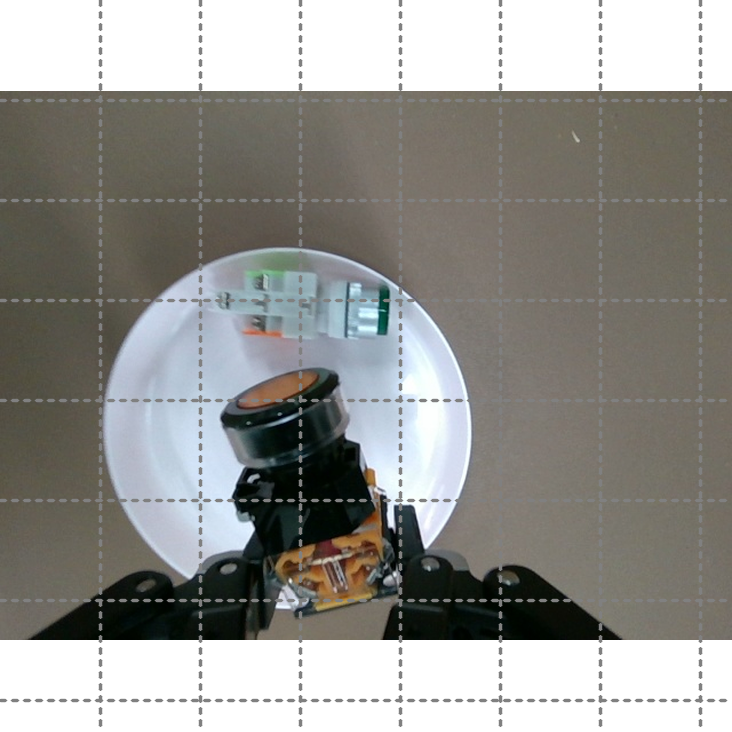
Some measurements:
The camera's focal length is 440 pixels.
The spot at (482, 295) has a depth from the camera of 233 mm.
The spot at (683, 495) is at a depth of 243 mm.
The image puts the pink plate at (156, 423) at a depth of 235 mm.
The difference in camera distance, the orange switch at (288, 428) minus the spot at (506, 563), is -127 mm.
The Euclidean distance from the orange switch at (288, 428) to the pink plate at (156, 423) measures 147 mm.
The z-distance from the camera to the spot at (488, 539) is 245 mm.
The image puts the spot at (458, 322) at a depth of 234 mm.
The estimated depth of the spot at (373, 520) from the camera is 124 mm.
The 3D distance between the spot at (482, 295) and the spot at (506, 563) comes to 150 mm.
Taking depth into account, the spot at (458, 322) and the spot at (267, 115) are 145 mm apart.
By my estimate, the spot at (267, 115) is 224 mm from the camera.
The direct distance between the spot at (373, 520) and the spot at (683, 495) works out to 212 mm.
